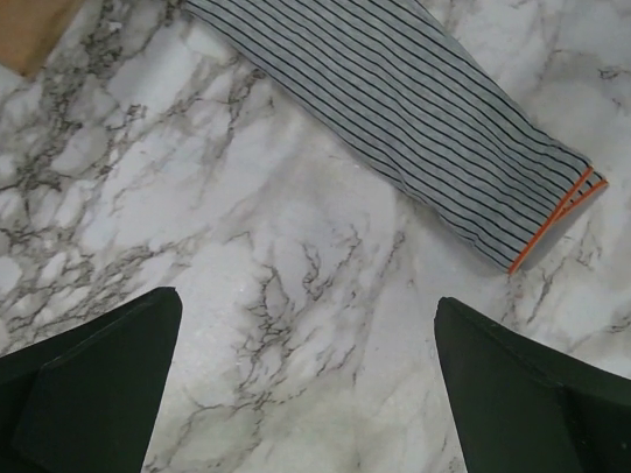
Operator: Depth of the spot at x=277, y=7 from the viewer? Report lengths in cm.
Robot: Its depth is about 29.6 cm.
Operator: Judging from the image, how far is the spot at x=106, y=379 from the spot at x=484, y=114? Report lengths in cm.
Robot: Roughly 24.7 cm.
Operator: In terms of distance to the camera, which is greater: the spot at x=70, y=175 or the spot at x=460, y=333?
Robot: The spot at x=70, y=175 is deeper.
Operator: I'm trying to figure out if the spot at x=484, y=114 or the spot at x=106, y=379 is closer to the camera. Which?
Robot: The spot at x=106, y=379 is closest.
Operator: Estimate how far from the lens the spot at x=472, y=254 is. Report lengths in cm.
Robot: 28.4 cm, roughly.
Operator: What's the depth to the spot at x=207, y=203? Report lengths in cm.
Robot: Around 28.6 cm.
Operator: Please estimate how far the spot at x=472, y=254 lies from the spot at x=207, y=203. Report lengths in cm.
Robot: About 16.9 cm apart.
